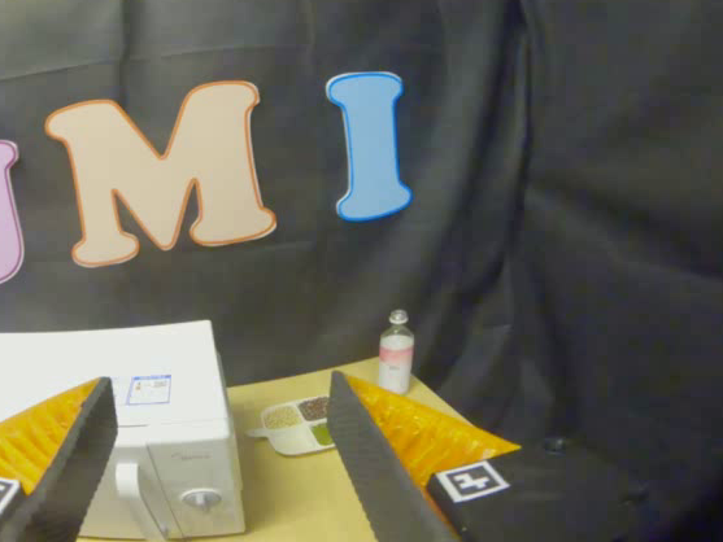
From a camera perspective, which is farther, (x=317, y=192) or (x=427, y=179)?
(x=427, y=179)

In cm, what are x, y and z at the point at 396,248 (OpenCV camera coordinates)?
(7.0, -4.8, 82.1)

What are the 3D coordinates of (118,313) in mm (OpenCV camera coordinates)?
(-418, 98, 646)

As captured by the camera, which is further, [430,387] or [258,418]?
[430,387]

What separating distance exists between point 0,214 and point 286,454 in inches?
26.05

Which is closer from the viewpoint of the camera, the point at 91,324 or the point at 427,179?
the point at 91,324

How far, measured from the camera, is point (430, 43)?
2.414 ft

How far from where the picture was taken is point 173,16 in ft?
1.723

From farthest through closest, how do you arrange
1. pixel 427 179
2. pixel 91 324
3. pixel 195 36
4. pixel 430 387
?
pixel 430 387 > pixel 427 179 > pixel 91 324 > pixel 195 36

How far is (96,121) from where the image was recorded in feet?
1.724

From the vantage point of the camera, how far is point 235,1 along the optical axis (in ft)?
1.838

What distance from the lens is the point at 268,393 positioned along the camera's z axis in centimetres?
76.2

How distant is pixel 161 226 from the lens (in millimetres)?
626

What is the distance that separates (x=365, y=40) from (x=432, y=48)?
159 millimetres

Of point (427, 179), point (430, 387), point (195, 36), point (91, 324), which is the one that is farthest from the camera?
point (430, 387)

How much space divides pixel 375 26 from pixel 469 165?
358 millimetres

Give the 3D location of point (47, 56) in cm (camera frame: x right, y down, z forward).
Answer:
(-49.4, -40.3, 45.4)

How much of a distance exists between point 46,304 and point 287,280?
448mm

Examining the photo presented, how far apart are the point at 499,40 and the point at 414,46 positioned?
0.741 feet

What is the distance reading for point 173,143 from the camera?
1.935 feet

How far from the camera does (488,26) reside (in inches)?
29.81

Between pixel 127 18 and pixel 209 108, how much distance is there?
24.1 centimetres

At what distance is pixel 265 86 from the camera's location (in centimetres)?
62.4
